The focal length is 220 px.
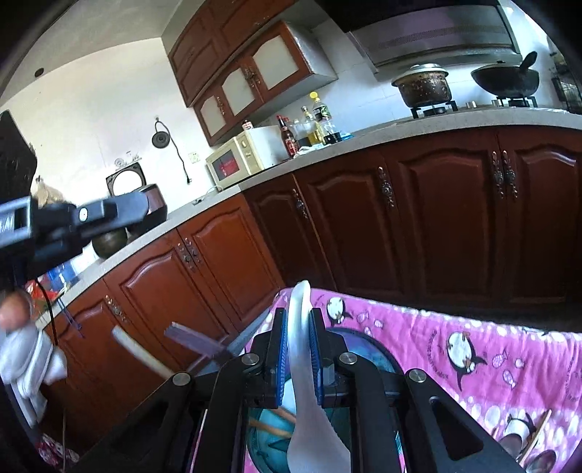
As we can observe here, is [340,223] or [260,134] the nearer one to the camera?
[340,223]

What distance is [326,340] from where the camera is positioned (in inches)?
3.77

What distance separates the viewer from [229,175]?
1431 mm

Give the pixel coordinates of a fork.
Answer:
[204, 343]

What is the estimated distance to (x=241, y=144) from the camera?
4.043ft

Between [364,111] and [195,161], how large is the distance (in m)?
1.243

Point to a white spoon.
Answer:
[303,410]

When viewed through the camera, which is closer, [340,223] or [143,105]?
[340,223]

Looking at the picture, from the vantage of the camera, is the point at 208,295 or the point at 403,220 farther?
the point at 208,295

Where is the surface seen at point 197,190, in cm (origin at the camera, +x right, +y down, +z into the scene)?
(-71.8, -51.2, 151.3)

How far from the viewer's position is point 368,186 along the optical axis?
740 mm

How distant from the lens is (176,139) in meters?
1.356

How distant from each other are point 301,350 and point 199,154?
180.2 cm

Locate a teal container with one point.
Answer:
[367,349]

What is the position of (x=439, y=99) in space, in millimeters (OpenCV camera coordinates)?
(540, -587, 537)

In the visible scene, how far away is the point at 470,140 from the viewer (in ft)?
1.397

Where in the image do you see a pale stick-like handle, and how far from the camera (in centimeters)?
[139, 350], 11.0 centimeters

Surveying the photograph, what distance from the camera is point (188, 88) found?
1246mm

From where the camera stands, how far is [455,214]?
582 mm

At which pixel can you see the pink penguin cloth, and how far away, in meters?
(472,349), 0.166 meters

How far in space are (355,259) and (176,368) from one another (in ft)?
3.385

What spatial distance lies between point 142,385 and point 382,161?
4.681ft
